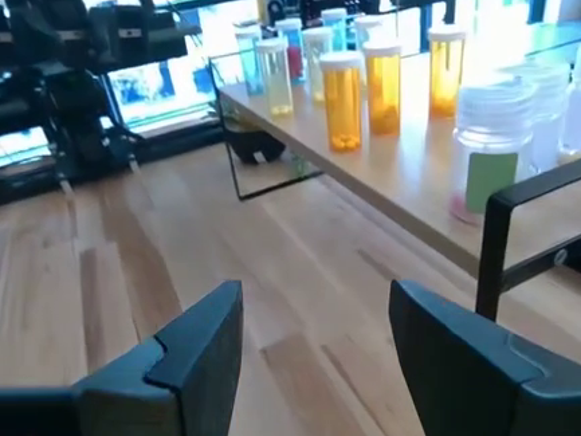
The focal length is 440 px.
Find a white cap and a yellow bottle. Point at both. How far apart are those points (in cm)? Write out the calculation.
White cap: pixel (334, 61), depth ≈ 26.6 cm
Yellow bottle: pixel (383, 52), depth ≈ 28.0 cm
Offset in the image plane ≈ 3.4 cm
Depth offset = 28.0 − 26.6 = 1.4 cm
Straight-line distance = √(offset in the image plane² + depth offset²) = √(3.4² + 1.4²) = 3.7 cm
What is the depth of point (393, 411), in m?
0.29
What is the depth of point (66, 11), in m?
0.50
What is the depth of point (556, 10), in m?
4.32
